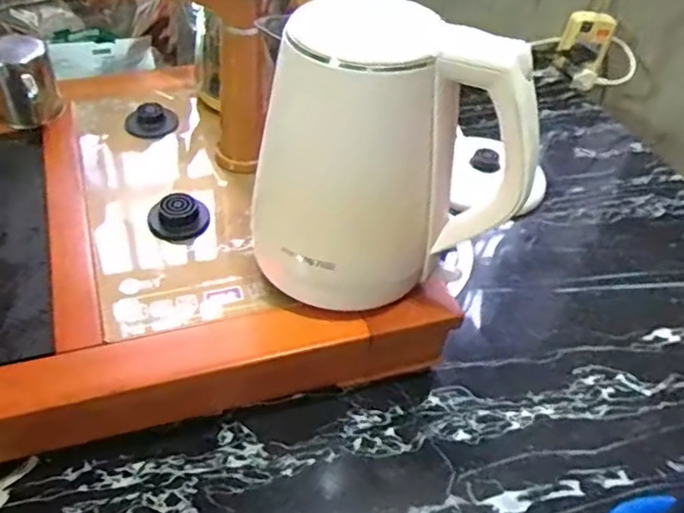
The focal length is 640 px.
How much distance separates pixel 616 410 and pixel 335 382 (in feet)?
0.80

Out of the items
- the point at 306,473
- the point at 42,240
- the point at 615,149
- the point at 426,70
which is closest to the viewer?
the point at 426,70

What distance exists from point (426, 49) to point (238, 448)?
333 millimetres

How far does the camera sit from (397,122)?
42.7 centimetres

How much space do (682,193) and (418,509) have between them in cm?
54.4

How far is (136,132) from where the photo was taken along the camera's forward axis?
69.6 centimetres

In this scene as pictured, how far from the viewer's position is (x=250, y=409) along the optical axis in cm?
53.6

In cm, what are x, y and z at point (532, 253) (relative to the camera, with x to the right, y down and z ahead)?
(20.3, -0.3, 71.6)

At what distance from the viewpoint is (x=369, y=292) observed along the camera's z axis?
0.52m

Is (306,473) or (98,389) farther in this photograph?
(306,473)

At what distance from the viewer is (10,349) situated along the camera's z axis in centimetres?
48.6

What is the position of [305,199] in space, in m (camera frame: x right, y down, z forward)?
(-0.027, -0.042, 0.468)

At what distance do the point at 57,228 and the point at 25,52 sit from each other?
0.24 meters

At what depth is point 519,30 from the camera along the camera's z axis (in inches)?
43.45

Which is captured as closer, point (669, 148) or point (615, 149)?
point (615, 149)

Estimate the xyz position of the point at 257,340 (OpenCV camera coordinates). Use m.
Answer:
(-0.065, 0.065, 0.489)

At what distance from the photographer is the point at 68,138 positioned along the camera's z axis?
701mm

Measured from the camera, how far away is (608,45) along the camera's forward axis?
1132mm

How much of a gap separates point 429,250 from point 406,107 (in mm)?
126

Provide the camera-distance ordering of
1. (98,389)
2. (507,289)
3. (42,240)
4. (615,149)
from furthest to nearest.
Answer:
(615,149)
(507,289)
(42,240)
(98,389)

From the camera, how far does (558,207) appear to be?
78.4cm

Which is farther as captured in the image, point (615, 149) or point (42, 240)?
point (615, 149)

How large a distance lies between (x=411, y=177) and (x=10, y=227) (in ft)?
1.31
